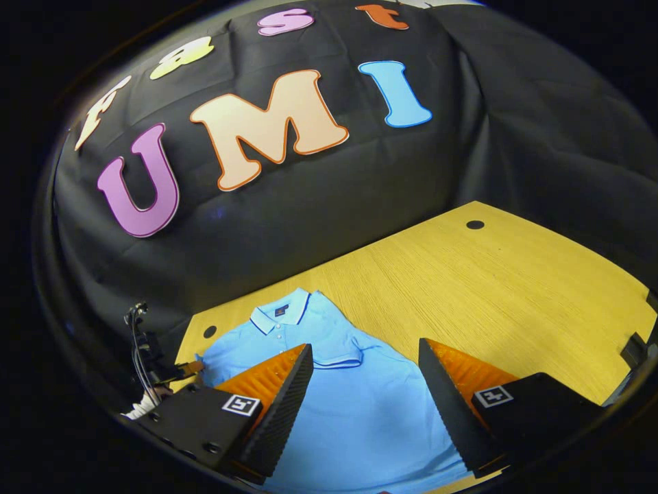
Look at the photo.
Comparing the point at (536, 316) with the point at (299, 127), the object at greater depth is the point at (299, 127).
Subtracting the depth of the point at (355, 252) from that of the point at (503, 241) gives -22 centimetres.
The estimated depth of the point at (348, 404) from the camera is 25 centimetres.
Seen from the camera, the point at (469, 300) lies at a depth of 33 centimetres.
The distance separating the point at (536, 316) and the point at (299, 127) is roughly 68 centimetres.
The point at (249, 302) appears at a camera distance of 60 centimetres.
